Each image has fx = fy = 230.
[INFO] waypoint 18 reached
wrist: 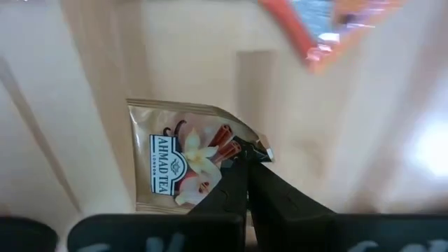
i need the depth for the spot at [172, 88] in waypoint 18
Roughly 15.0 centimeters.
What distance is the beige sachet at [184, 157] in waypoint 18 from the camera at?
Roughly 10.7 centimeters.
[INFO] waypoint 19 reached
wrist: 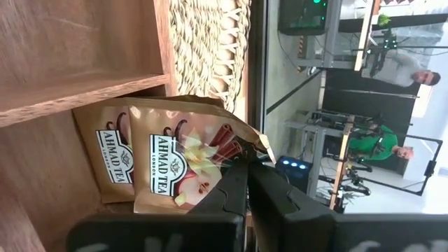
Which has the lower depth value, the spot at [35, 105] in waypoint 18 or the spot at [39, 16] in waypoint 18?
The spot at [39, 16] in waypoint 18.
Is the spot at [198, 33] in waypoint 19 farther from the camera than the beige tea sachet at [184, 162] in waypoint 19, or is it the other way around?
The spot at [198, 33] in waypoint 19.
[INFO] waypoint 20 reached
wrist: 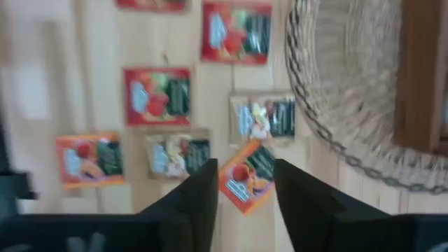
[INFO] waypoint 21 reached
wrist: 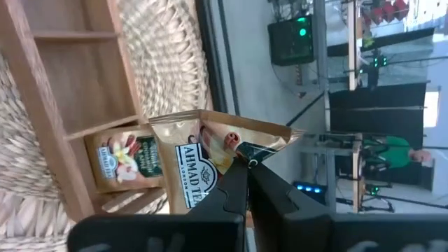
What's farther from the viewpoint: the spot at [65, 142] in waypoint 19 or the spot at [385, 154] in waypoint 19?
The spot at [385, 154] in waypoint 19.
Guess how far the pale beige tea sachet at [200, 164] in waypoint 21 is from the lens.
Roughly 10.8 centimeters.
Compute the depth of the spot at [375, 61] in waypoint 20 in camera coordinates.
Roughly 25.5 centimeters.
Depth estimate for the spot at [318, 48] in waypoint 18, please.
Roughly 14.9 centimeters.
